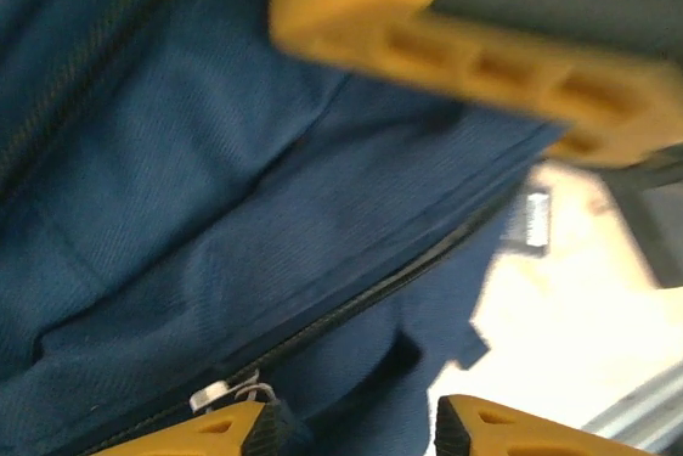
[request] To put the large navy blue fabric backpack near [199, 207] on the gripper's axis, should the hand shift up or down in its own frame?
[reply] up
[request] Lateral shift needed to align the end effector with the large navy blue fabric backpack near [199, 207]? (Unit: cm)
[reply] left by 2.9
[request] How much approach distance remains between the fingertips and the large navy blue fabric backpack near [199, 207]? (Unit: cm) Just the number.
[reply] 1.1
